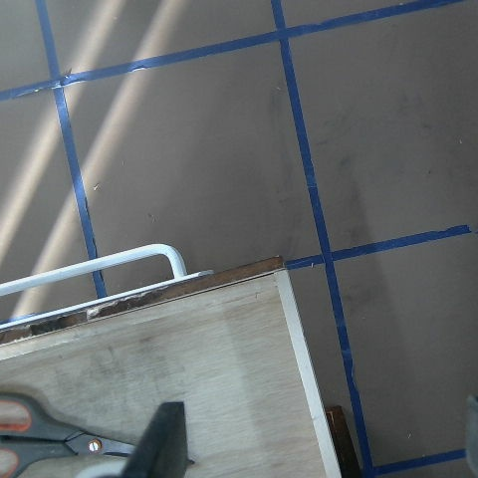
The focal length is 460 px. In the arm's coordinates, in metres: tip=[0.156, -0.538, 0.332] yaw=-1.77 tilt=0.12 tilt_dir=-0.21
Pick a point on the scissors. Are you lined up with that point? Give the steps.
Scissors: pixel (22, 435)
Where the gripper would land: (303, 301)
Offset right in the picture ~ -0.228 m
Offset up in the picture ~ -0.089 m
Picture right, in the arm's axes = (cos(yaw), sin(yaw)) = (cos(-1.77), sin(-1.77)) = (-0.198, -0.980)
Picture up, in the arm's axes = (-sin(yaw), cos(yaw)) = (0.980, -0.198)
Move = offset right * picture right + offset up * picture up = -0.228 * (-0.198, -0.980) + (-0.089) * (0.980, -0.198) = (-0.042, 0.241) m
Target = tip + move = (0.156, -0.538) + (-0.042, 0.241) = (0.114, -0.297) m
Length of the move = sqrt((-0.042)**2 + 0.241**2) = 0.245 m
Lined up (within 0.02 m)? 0.245 >= 0.02, so no
